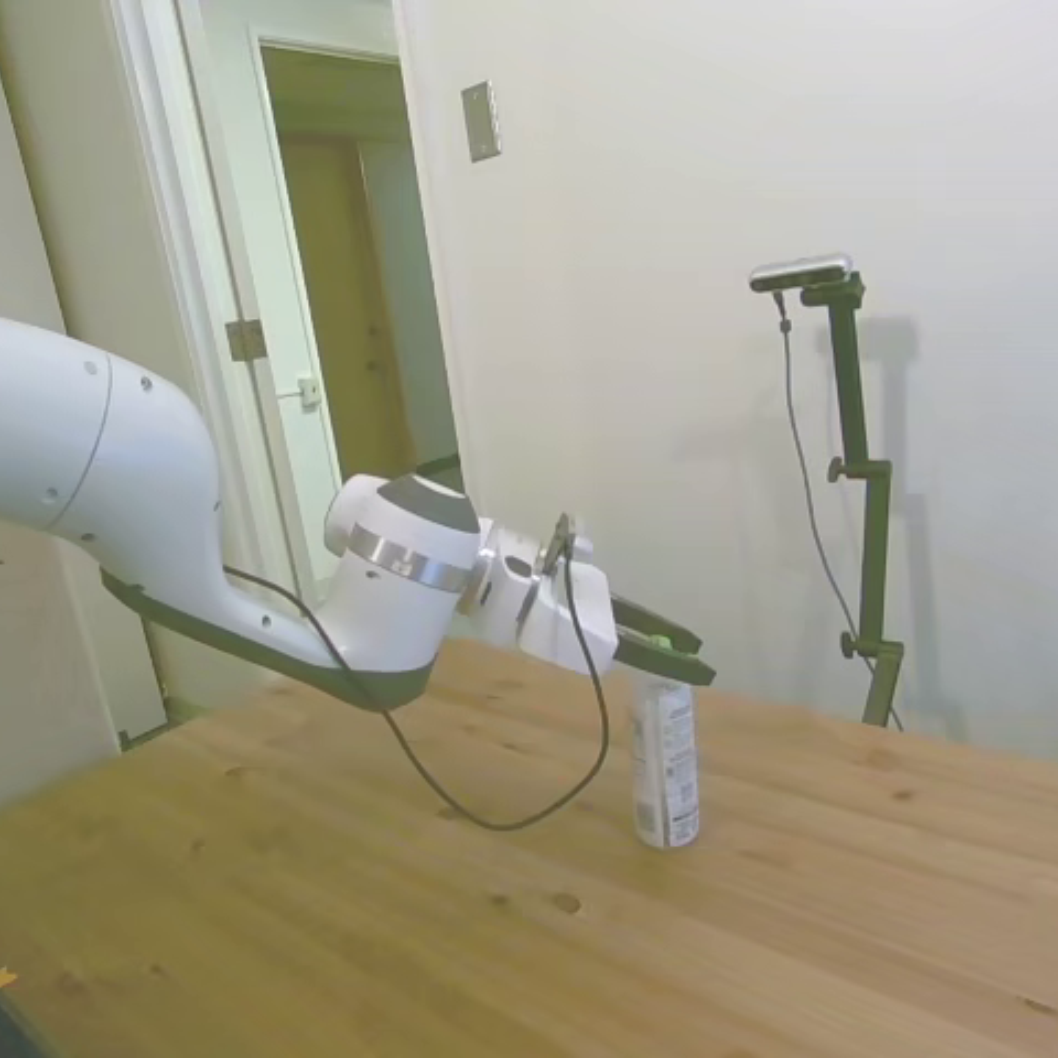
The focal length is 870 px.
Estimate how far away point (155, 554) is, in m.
0.517
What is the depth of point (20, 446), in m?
0.447
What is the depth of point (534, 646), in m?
0.686
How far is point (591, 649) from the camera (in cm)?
67.8
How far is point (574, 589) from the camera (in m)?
0.766
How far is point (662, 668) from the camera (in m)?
0.740
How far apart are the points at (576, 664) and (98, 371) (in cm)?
39.3
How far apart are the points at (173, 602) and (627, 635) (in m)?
0.360
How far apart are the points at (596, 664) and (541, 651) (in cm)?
4.4
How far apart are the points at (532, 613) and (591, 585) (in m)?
0.127
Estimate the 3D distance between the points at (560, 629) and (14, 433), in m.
0.393
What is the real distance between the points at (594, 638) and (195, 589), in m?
0.295
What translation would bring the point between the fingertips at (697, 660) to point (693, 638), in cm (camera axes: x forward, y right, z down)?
2.6, 0.1, -1.6
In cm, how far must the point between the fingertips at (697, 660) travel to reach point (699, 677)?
3.7
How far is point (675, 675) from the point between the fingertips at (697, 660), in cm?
4.8
